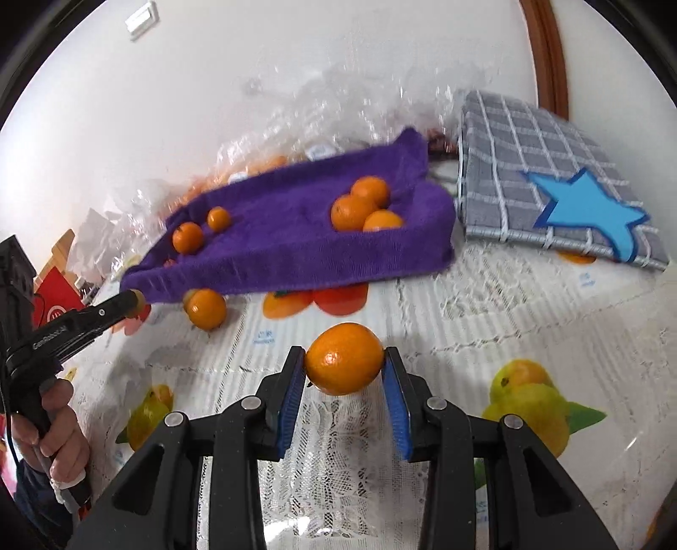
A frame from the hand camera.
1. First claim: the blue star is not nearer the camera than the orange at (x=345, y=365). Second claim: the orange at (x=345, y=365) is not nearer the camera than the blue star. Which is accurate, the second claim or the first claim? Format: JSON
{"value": "the first claim"}
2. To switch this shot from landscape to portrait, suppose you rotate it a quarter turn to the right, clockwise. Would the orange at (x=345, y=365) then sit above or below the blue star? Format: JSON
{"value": "above"}
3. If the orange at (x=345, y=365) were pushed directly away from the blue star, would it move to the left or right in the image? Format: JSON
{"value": "left"}
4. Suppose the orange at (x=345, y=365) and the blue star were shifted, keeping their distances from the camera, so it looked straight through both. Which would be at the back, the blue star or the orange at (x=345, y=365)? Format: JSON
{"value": "the blue star"}
